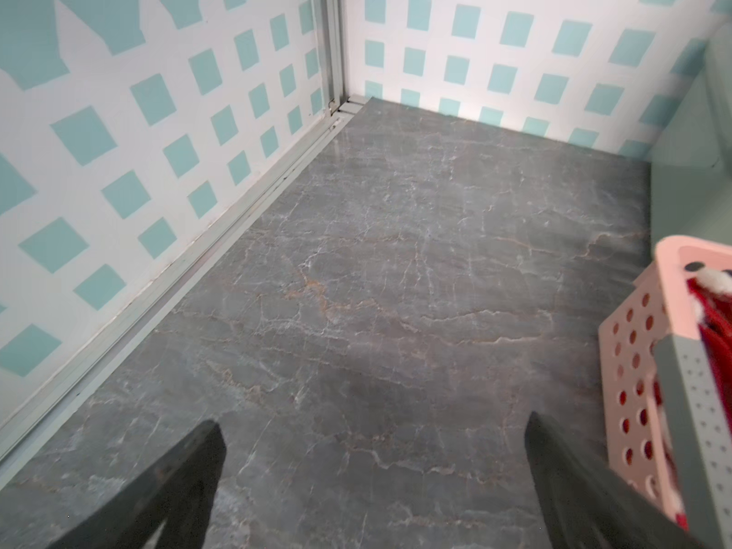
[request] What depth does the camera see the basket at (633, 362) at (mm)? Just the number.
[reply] 171
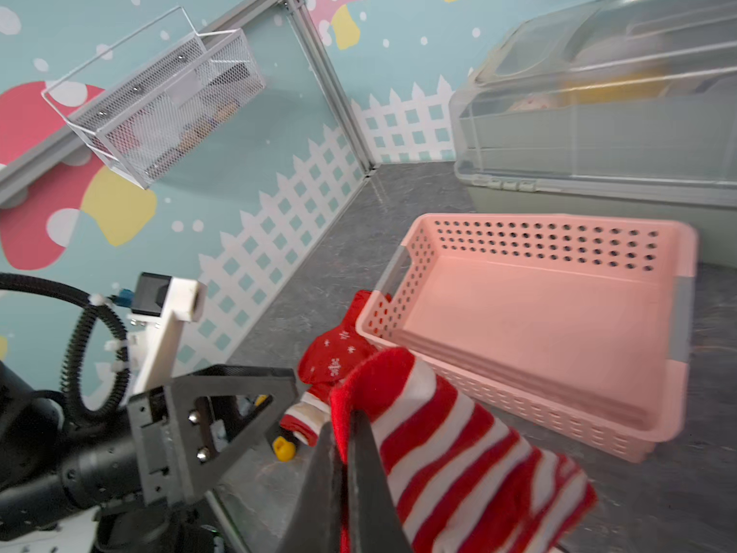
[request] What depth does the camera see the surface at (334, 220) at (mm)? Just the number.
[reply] 814
